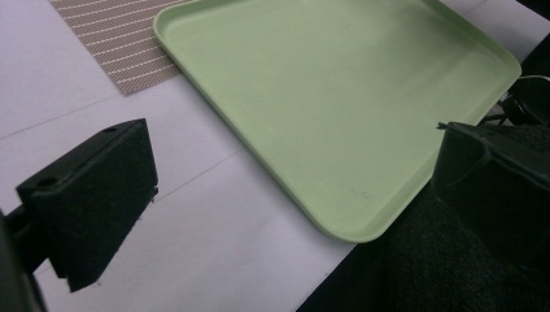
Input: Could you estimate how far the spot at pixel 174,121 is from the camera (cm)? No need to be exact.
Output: 21 cm
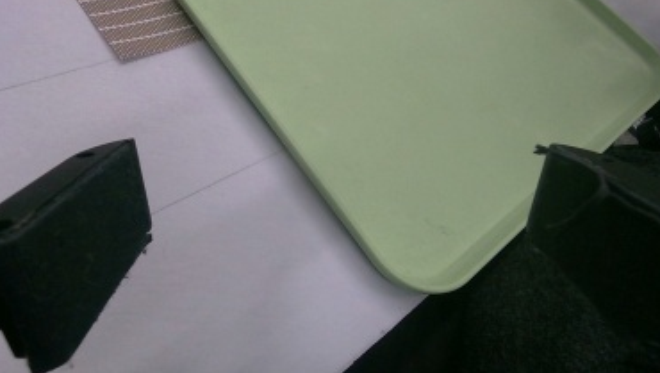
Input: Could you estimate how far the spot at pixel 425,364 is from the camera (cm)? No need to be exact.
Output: 23 cm
